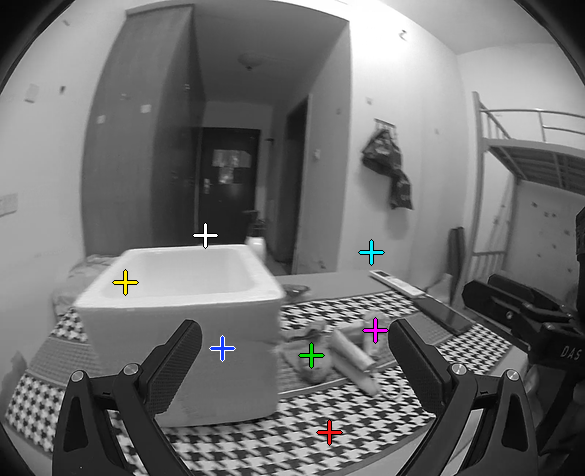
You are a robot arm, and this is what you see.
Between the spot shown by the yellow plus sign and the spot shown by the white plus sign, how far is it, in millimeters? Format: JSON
{"answer_mm": 3803}
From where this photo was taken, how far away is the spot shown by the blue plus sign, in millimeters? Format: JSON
{"answer_mm": 165}
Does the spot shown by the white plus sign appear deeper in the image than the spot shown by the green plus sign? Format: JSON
{"answer": true}
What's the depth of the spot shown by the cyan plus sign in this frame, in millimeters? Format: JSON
{"answer_mm": 1642}
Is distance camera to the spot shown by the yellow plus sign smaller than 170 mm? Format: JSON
{"answer": false}
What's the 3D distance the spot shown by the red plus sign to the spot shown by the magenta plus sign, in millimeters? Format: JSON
{"answer_mm": 179}
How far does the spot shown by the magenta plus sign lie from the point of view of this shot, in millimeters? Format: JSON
{"answer_mm": 327}
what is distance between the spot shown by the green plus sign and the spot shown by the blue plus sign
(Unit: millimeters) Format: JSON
{"answer_mm": 176}
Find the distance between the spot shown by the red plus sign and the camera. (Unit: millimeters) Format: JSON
{"answer_mm": 194}
